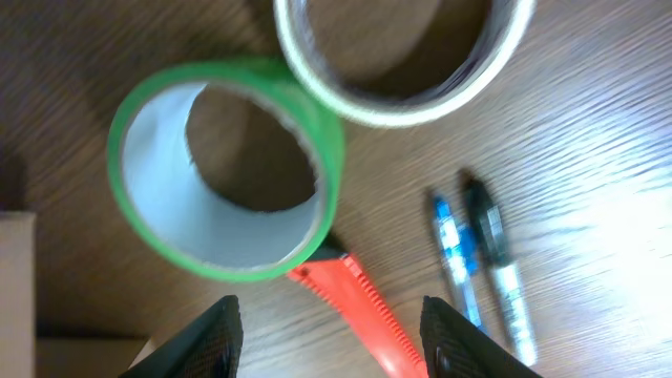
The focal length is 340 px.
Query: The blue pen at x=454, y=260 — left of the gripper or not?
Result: No
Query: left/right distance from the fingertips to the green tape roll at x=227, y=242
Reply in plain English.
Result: Probably 2.0 inches to the left.
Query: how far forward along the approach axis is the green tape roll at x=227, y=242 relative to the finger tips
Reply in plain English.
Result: It's 2.5 inches.
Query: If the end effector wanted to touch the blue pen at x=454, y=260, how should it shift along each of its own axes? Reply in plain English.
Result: Move the gripper 2.6 inches to the right, 1.7 inches down and 3.2 inches forward.
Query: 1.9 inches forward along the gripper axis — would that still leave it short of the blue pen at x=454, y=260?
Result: Yes
